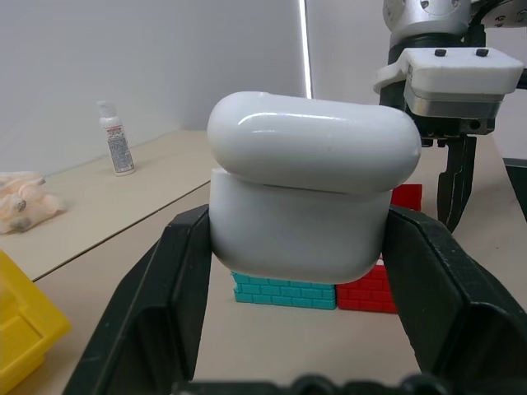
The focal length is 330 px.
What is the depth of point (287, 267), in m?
0.090
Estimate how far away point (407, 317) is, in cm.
7.9
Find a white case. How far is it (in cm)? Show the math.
Position in the image: (308, 193)
Endpoints: (211, 179), (389, 199)
Span in pixels = sqrt((389 - 211)^2 + (199 - 179)^2) = 179 px
True span: about 4.8 cm
Distance from the camera = focal length * true span / span in pixels = 330 * 4.8 / 179 = 8.8 cm
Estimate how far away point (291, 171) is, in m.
0.074
